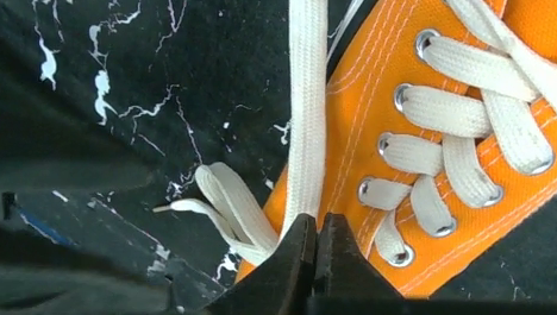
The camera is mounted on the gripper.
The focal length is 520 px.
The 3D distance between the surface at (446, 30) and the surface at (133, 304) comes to 13 centimeters.
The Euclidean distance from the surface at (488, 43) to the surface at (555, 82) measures 2 centimeters.
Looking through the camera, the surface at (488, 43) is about 12 centimeters away.
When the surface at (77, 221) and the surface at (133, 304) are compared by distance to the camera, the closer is the surface at (133, 304).
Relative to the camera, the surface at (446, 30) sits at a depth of 13 centimeters.
